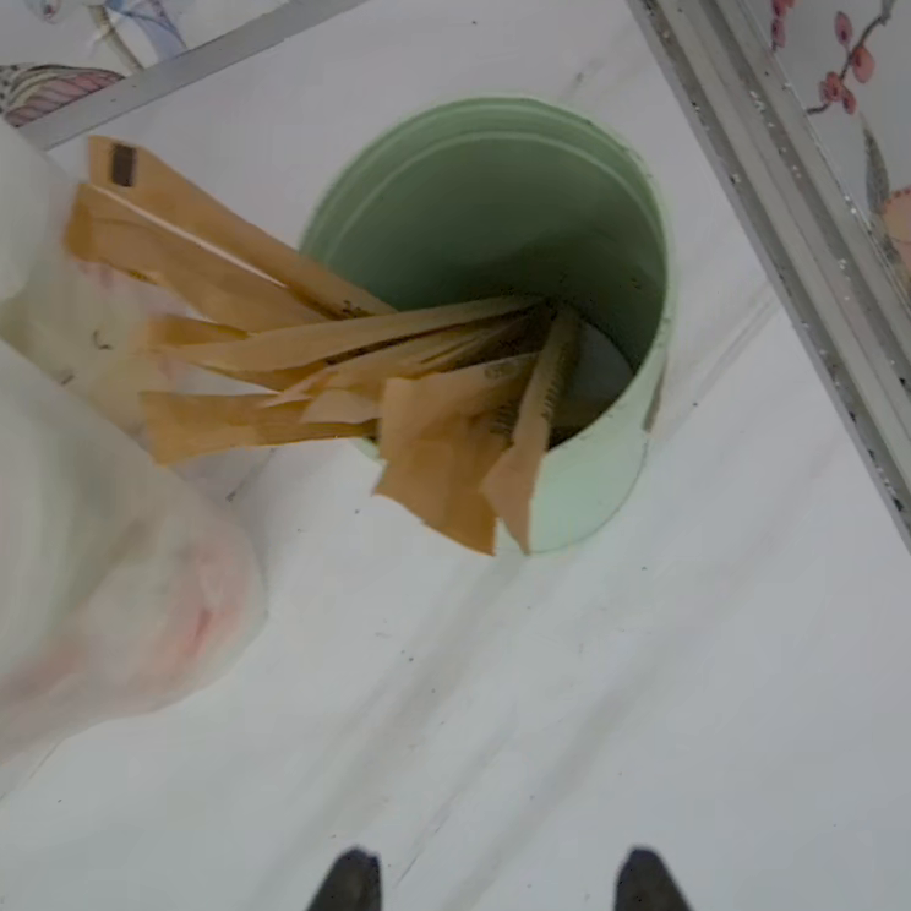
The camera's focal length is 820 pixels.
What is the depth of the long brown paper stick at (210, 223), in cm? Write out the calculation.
True size ≈ 7.7 cm
Opposite edges: (88, 148), (359, 315)
Size in the image = √((359 − 88)² + (315 − 148)²) = 318 px
Distance = focal length × true size / size in the image = 820 × 7.7 / 318 = 19.9 cm
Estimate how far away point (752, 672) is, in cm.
33.0
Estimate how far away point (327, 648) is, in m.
0.356
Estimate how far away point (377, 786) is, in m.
0.340
